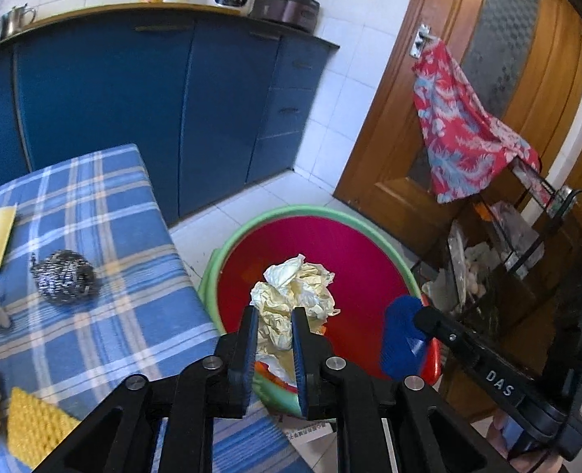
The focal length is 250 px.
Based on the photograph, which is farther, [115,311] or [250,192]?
[250,192]

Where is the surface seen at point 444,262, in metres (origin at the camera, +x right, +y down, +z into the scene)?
(0.540, 0.083, 0.772)

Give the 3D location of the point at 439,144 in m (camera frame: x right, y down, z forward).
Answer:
(0.524, -0.327, 0.741)

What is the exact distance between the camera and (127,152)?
300 millimetres

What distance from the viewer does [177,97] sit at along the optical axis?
589 millimetres

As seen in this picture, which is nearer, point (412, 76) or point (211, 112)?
point (211, 112)

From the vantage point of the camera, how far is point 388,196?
119.3cm

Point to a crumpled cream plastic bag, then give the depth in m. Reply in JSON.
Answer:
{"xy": [294, 295], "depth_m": 0.125}

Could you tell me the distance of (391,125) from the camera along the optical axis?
1013 millimetres

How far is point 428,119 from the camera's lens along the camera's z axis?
0.800m

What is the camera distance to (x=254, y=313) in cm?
11.1

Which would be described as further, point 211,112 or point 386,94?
point 386,94

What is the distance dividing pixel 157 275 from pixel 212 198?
2.943ft

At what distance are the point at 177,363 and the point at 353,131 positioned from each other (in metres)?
1.252

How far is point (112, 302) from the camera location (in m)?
0.155

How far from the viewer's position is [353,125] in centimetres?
115.1

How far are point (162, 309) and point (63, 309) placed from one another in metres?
0.089

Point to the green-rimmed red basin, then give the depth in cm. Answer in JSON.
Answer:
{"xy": [243, 232], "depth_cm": 27.3}

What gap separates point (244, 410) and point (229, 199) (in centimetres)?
112.9
